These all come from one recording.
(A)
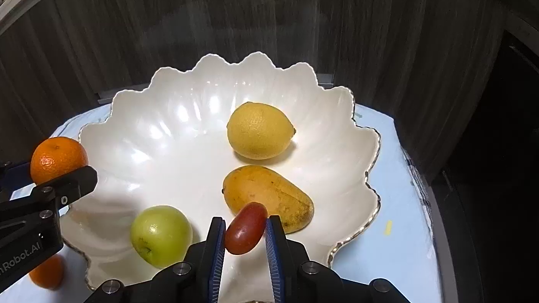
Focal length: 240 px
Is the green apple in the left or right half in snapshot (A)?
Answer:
left
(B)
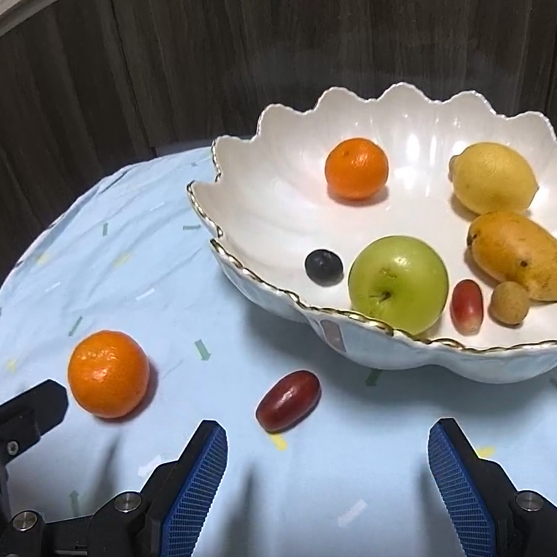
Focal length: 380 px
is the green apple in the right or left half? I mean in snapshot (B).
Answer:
right
